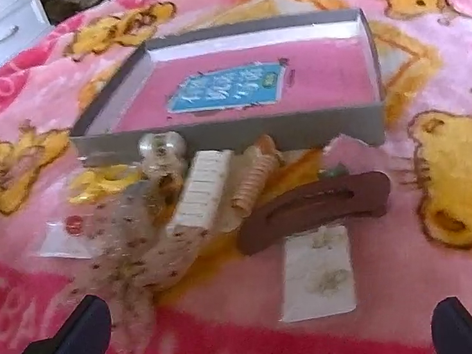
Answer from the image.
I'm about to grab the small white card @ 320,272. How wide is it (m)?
0.040
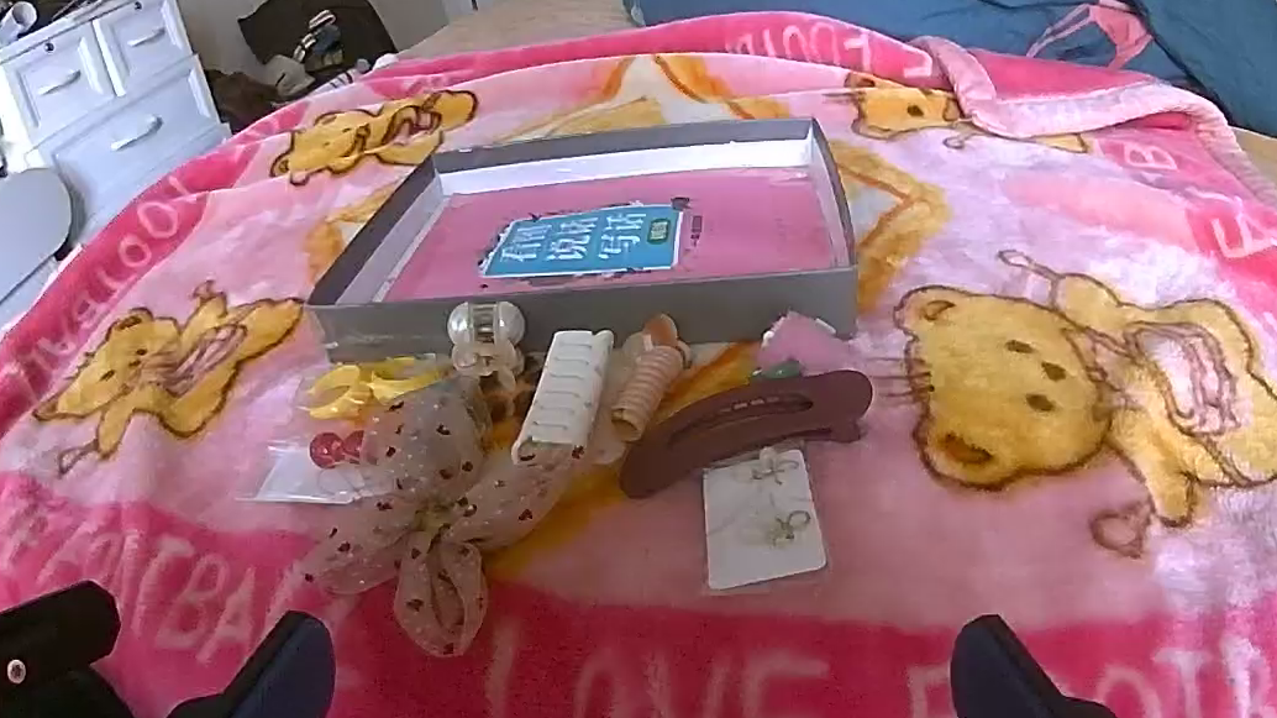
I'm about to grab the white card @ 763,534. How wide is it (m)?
0.040
